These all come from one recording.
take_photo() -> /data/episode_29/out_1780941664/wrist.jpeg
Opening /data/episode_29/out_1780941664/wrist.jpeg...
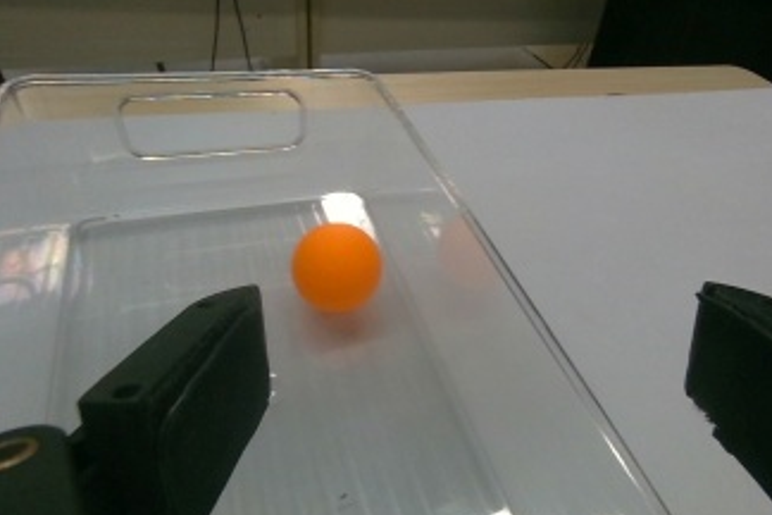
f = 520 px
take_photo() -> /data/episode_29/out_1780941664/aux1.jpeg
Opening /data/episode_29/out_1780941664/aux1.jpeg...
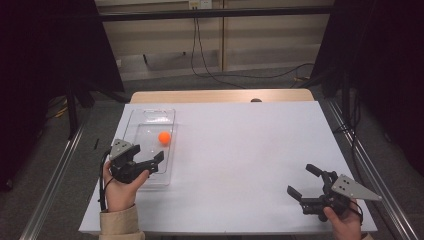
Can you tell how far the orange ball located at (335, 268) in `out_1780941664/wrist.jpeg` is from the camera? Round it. Its depth is about 9 inches.
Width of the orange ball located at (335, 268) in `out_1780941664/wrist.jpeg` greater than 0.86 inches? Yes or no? Yes.
